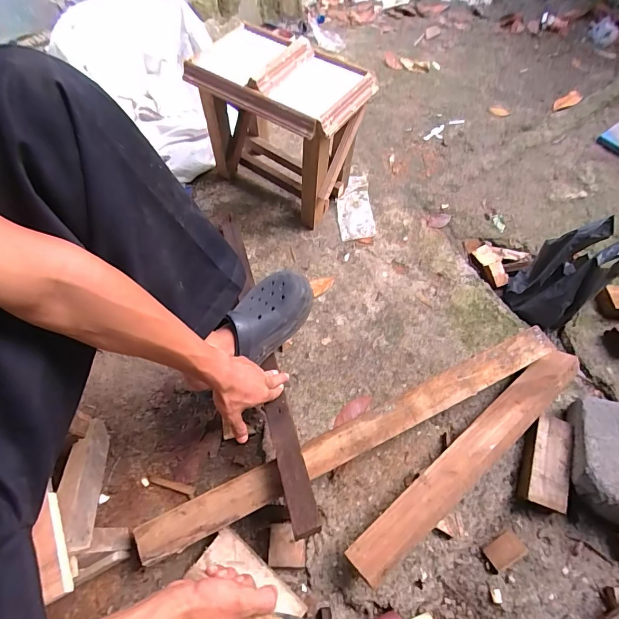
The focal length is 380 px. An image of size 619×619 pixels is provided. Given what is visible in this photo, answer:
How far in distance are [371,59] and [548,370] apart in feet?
4.366

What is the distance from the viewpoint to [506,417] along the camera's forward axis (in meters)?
0.692

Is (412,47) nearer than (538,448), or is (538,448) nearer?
(538,448)

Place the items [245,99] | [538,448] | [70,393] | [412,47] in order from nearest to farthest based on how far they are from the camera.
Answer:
[70,393] < [538,448] < [245,99] < [412,47]

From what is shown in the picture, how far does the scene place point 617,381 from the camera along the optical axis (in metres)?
0.811

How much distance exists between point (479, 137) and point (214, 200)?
0.824m

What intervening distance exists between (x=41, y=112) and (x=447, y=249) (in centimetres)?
88.3

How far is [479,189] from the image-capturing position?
108.0cm

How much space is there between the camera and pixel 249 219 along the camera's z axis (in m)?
1.022

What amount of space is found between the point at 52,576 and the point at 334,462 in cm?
40.0

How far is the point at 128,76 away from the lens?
118.7 centimetres

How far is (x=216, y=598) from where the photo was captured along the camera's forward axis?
38.1 centimetres

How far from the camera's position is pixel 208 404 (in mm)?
793

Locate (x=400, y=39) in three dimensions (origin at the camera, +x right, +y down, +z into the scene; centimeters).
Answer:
(35.4, -106.3, 151.4)

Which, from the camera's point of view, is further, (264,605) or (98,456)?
(98,456)

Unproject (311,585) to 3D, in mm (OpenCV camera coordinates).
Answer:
(2, 448, 621)

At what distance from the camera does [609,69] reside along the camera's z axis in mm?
1411

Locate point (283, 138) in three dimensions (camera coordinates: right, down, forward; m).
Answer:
(-0.086, -0.537, 1.194)

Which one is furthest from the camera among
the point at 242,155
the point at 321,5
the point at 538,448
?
the point at 321,5

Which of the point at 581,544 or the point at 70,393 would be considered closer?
the point at 70,393

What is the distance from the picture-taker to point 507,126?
47.84 inches

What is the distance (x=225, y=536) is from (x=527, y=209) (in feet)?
3.464

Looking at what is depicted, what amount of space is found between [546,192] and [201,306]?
39.74 inches
